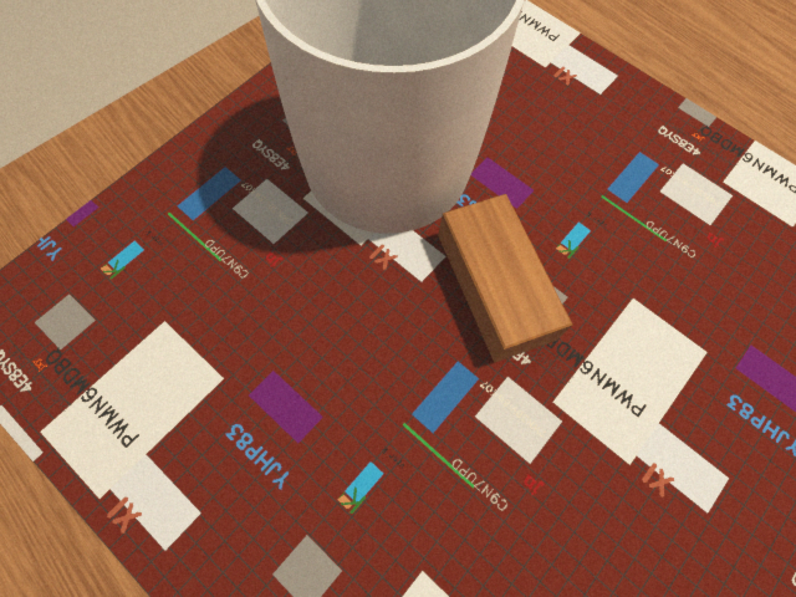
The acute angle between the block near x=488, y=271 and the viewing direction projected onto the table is 24°.
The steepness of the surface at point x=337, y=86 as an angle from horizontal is 90°.
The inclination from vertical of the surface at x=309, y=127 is 1°.
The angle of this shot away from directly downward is 22°.
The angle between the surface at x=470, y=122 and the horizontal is 89°.
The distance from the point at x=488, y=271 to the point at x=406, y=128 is 8.2 cm.
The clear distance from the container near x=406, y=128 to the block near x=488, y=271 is 0.7 cm.
